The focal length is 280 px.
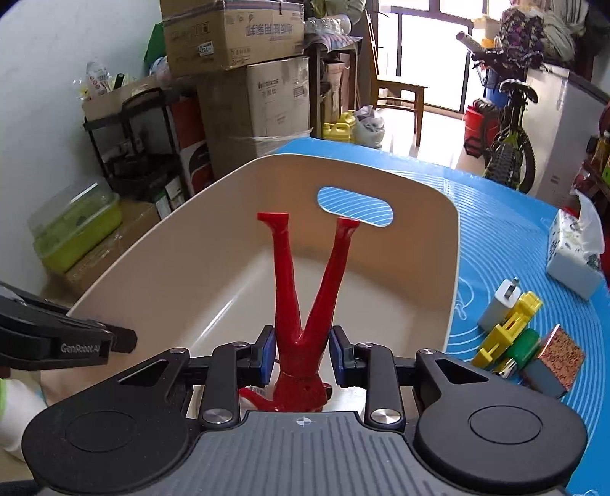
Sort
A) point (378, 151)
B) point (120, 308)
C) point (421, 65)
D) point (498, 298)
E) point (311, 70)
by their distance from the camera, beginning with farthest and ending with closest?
point (421, 65), point (311, 70), point (378, 151), point (498, 298), point (120, 308)

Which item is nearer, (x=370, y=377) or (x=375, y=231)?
(x=370, y=377)

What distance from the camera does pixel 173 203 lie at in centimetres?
104.0

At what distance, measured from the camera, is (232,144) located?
949mm

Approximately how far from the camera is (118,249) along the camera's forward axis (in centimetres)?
77.5

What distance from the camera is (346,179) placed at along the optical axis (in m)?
0.268

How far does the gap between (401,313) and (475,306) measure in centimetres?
9.4

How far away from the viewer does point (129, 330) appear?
0.187 m

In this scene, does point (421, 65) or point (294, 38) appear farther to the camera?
point (421, 65)

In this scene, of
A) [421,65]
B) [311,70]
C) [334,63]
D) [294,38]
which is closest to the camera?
[294,38]

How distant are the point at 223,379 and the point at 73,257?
2.967ft

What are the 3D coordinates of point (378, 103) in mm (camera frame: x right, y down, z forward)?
(515, -1174, 1737)

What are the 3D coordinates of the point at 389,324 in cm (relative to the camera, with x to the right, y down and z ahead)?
(8.2, 5.5, 26.6)

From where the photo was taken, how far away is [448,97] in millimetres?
2360

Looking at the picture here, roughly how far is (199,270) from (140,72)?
4.374 feet

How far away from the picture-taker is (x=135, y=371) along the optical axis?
7.3 centimetres

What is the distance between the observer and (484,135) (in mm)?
1328

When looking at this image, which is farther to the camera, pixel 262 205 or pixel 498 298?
pixel 262 205

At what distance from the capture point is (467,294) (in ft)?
0.954

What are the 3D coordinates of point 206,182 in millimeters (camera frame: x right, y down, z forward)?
(-425, -368, 1129)

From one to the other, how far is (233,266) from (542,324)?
0.371 meters

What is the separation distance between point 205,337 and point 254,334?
0.049m

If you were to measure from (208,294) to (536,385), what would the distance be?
344mm
